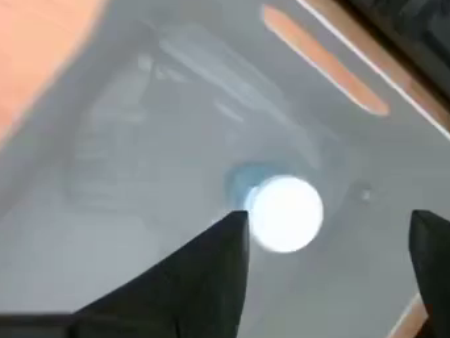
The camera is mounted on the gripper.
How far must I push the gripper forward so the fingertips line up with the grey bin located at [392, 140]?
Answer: about 6.0 cm
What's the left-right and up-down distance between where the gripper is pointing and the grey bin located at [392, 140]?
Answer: 3.0 cm right, 0.3 cm up
